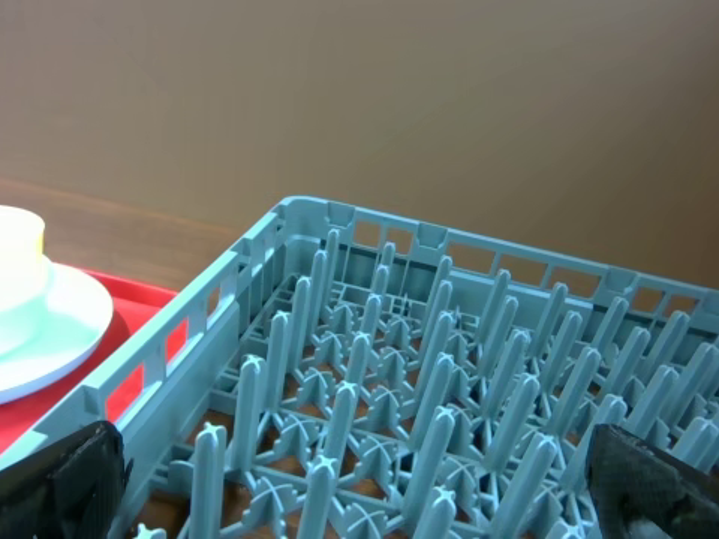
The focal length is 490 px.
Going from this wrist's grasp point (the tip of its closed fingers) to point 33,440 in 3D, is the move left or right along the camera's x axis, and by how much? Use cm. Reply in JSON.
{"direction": "left", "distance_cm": 12.2}

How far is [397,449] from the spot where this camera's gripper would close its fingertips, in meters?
0.24

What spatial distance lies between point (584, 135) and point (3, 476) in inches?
23.12

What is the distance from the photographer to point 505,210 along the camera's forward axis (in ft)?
1.92

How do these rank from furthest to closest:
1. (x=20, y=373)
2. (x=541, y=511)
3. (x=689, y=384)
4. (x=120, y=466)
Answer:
1. (x=689, y=384)
2. (x=20, y=373)
3. (x=541, y=511)
4. (x=120, y=466)

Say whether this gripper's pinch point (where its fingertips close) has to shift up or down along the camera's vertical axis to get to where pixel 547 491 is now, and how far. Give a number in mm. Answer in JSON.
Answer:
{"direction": "down", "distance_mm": 98}

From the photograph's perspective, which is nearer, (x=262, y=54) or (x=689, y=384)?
(x=689, y=384)

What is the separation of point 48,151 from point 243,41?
31.4 centimetres

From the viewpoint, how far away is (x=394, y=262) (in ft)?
1.61

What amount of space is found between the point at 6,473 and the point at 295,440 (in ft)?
0.81

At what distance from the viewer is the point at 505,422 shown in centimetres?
31.3

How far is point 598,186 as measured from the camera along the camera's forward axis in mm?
559

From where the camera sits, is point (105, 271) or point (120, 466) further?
point (105, 271)

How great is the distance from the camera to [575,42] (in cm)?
50.4

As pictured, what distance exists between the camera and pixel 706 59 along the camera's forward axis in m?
0.49

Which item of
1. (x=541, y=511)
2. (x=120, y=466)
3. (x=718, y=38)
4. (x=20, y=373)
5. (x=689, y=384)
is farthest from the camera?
(x=718, y=38)

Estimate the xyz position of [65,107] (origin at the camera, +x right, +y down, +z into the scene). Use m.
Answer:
(-0.376, -0.208, 0.612)

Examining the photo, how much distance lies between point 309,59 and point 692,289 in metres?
0.45

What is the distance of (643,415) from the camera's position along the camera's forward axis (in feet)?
1.13

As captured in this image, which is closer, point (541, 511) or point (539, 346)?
point (541, 511)

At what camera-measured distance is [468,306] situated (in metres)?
0.49

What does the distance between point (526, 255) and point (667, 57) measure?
260 mm

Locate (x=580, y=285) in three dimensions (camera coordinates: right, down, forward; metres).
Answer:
(0.223, 0.016, 0.490)

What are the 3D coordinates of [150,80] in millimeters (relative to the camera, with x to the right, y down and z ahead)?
(-254, -230, 584)

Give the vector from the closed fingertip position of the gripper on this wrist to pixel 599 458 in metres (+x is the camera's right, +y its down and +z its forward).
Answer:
(0.046, 0.001, -0.004)

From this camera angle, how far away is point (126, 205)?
25.29 inches

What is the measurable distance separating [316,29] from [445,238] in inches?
10.87
